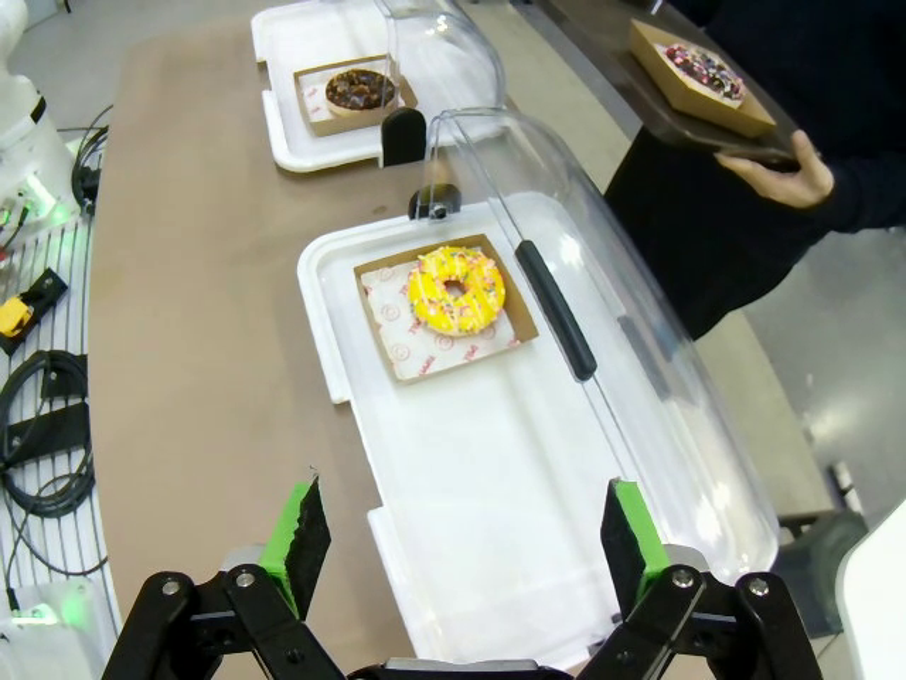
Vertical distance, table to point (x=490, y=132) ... 174 mm
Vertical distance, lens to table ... 445 mm
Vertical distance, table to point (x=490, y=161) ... 174 mm
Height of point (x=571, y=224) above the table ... 171 mm
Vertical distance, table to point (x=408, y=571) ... 24 mm
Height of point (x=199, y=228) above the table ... 0 mm
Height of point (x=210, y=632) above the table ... 332 mm
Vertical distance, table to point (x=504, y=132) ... 171 mm
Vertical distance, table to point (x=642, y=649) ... 360 mm
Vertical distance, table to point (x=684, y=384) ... 170 mm
